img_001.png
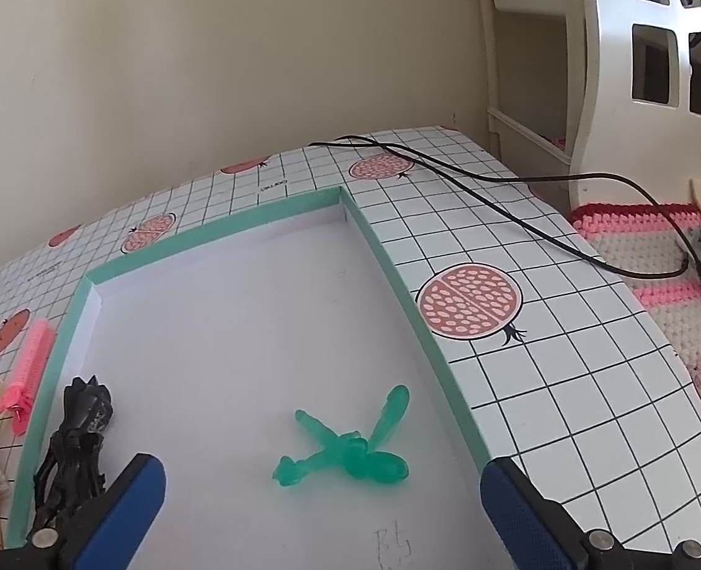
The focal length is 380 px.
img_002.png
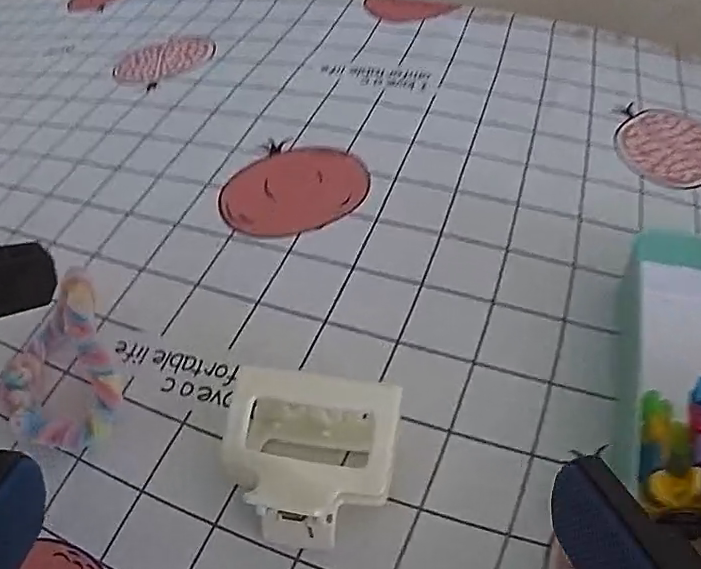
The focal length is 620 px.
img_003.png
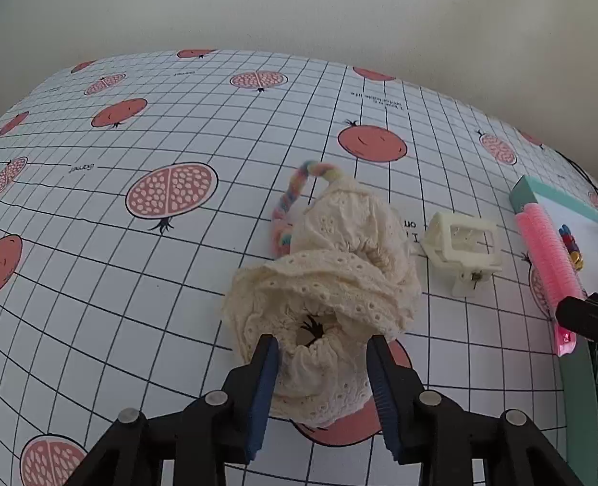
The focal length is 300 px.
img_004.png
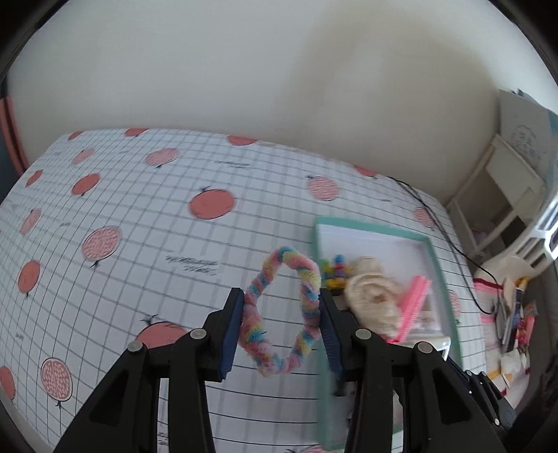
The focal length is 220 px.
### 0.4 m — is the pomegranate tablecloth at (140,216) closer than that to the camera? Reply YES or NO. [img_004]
YES

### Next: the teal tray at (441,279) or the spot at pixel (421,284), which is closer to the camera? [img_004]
Pretty sure it's the spot at pixel (421,284).

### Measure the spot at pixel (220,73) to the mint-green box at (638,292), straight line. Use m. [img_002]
Straight line: 0.274 m.

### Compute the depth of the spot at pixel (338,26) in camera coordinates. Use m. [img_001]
Close to 0.413 m.

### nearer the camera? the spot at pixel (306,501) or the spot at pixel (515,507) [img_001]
the spot at pixel (515,507)

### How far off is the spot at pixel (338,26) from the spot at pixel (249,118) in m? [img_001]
The distance is about 0.173 m.

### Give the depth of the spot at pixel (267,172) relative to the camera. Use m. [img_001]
Close to 0.413 m.

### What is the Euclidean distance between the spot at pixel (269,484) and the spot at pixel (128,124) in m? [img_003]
That's roughly 0.322 m.

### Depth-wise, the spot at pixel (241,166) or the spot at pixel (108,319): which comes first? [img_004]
The spot at pixel (108,319) is closer.

